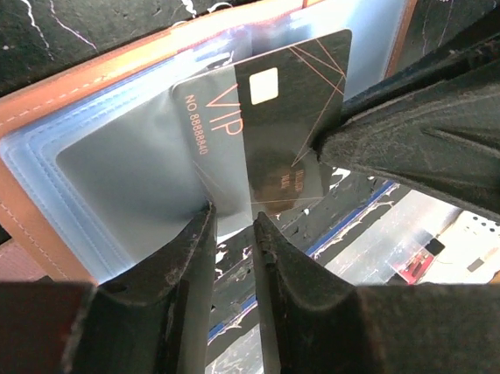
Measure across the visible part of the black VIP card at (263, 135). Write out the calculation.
True span ≈ 5.4 cm
Edges: (193, 157), (340, 112)
Apparent span = √((340 − 193)² + (157 − 112)²) = 154 px
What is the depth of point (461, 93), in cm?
10.9
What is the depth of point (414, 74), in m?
0.125
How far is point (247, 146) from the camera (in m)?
0.131
